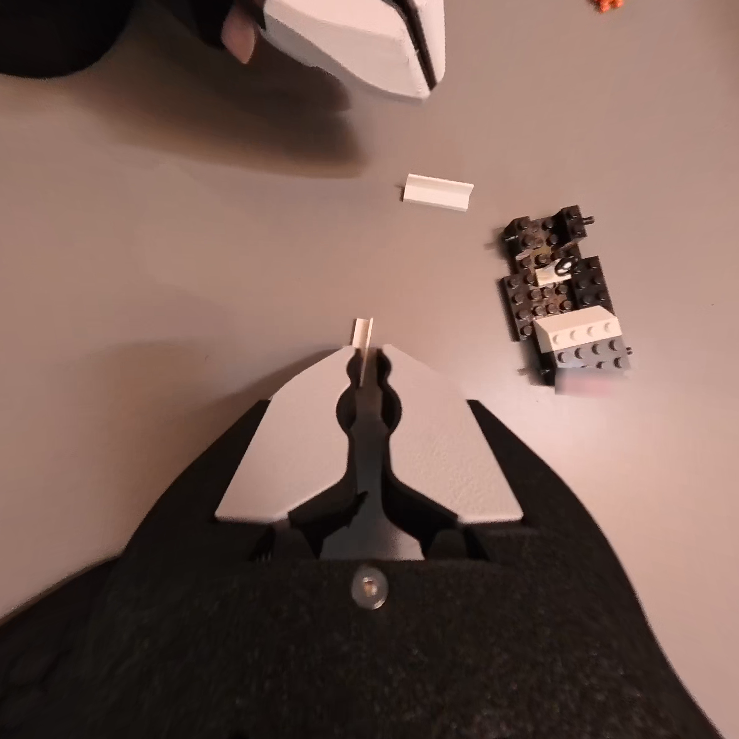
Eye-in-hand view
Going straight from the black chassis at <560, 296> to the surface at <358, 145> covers 12.7 cm.
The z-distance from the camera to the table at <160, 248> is 15.3 cm.
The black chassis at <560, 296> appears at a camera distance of 15.4 cm.
